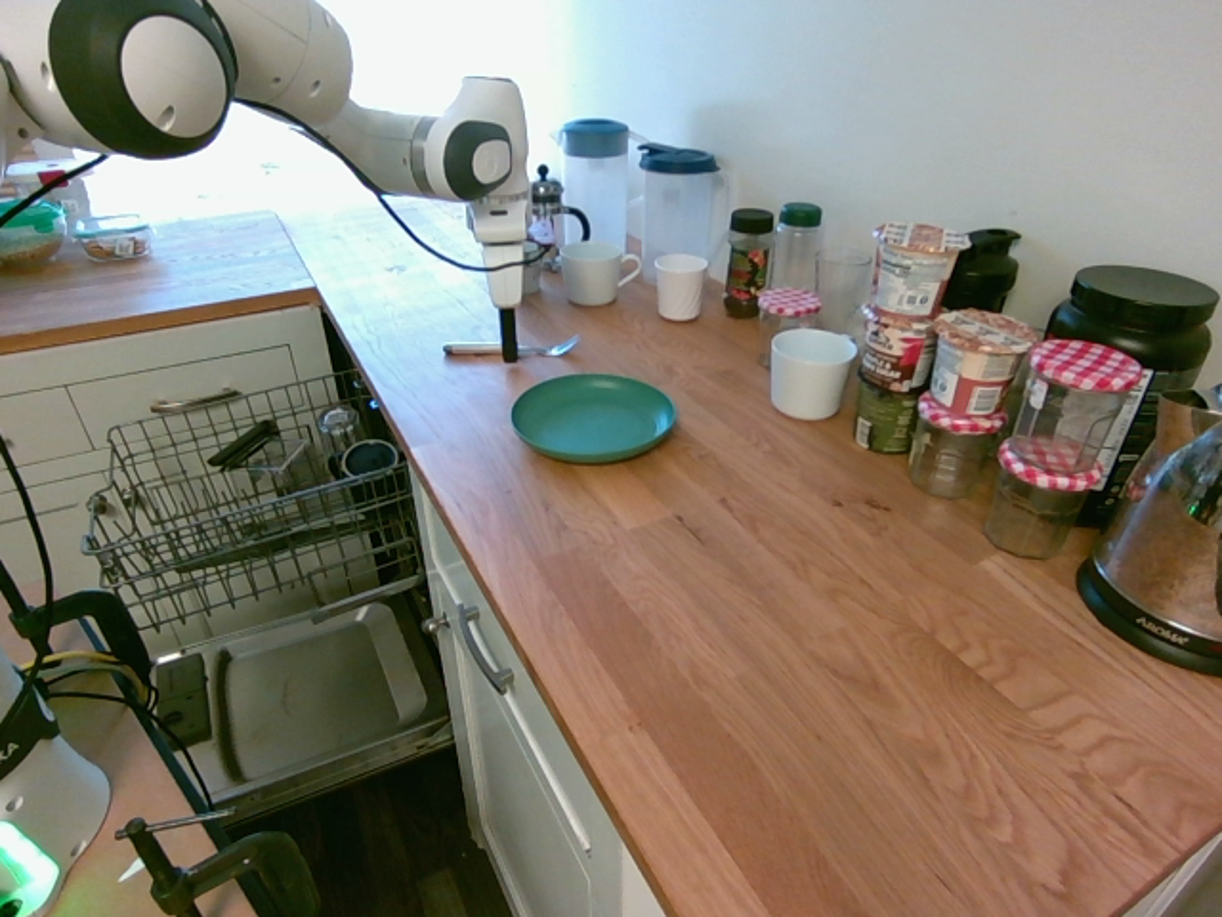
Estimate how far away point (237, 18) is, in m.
0.537
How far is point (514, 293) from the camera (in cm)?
91.1
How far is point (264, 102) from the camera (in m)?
0.608
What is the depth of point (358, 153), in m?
0.827
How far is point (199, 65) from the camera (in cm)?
46.5
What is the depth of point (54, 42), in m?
0.430
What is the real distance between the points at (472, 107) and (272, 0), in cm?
29.3
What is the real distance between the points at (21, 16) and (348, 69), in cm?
24.3
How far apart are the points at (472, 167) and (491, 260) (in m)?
0.116
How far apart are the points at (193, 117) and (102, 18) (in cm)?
6.5
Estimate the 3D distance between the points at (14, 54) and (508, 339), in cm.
59.5
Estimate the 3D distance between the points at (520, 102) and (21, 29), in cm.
52.6
